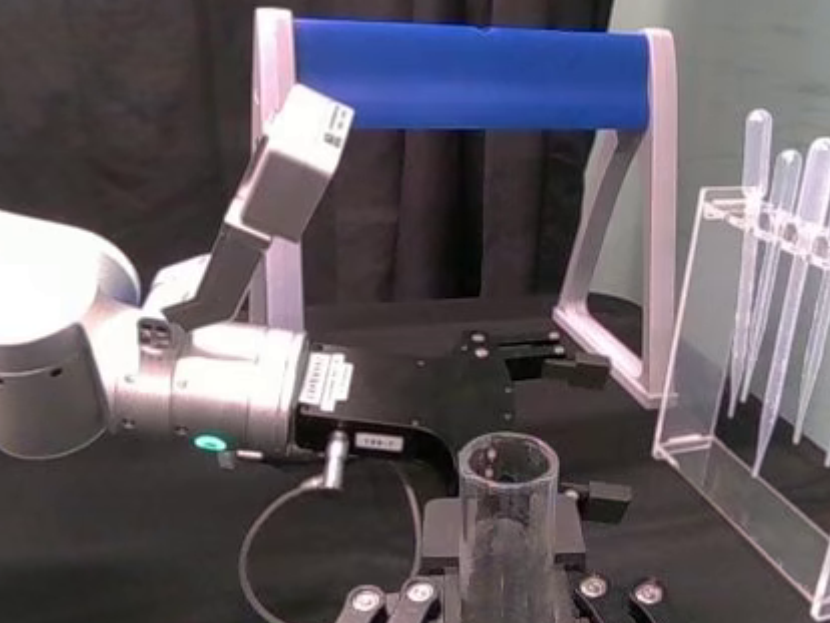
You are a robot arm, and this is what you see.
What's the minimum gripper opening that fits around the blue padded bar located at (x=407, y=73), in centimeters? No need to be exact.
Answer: That'd be about 7cm.
